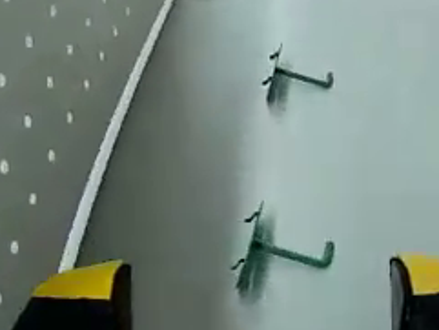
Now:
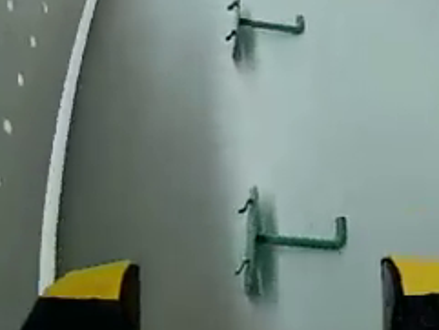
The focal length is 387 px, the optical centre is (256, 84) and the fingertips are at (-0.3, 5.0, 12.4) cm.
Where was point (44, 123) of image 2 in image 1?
[86, 154]
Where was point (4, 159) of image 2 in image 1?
[42, 180]
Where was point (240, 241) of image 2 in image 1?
[240, 246]
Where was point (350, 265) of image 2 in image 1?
[334, 281]
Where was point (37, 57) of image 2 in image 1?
[88, 96]
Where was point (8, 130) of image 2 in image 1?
[51, 159]
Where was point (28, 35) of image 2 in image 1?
[83, 77]
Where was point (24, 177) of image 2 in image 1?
[57, 197]
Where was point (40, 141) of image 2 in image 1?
[79, 170]
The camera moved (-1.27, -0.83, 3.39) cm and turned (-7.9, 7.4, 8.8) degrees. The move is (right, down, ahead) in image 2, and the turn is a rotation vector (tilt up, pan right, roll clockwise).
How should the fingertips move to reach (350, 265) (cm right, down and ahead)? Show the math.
Same point in image 1: (334, 281)
Lens distortion: too large to triangulate
Depth ≈ 14.7 cm
Right of the camera ≈ 4.0 cm
Down from the camera ≈ 7.6 cm
Offset = (right, down, depth) - fingertips = (4.0, 7.6, 14.7) - (-0.3, 5.0, 12.4) = (4.3, 2.6, 2.3) cm
Would the fingertips close on that exact spot? no
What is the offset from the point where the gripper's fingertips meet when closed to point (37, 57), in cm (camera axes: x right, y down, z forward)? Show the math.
Same point in image 1: (88, 96)
Lens distortion: too large to triangulate
Depth ≈ 17.8 cm
Right of the camera ≈ -11.4 cm
Down from the camera ≈ -1.4 cm
Offset = (right, down, depth) - fingertips = (-11.4, -1.4, 17.8) - (-0.3, 5.0, 12.4) = (-11.1, -6.4, 5.4) cm
Would the fingertips close on that exact spot? no
